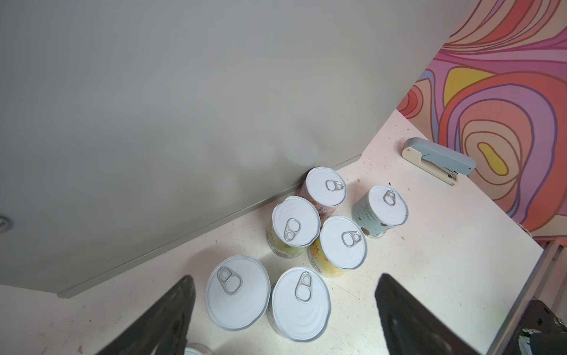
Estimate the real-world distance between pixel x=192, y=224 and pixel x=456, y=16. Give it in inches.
16.6 inches or so.

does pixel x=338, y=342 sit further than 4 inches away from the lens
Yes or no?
Yes

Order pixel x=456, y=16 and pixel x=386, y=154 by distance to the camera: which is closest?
Pixel x=456, y=16 is in front.

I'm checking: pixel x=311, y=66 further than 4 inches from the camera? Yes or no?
Yes

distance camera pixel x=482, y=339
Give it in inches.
It's roughly 12.6 inches from the lens.

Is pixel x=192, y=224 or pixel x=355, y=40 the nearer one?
It looks like pixel x=355, y=40 is nearer.

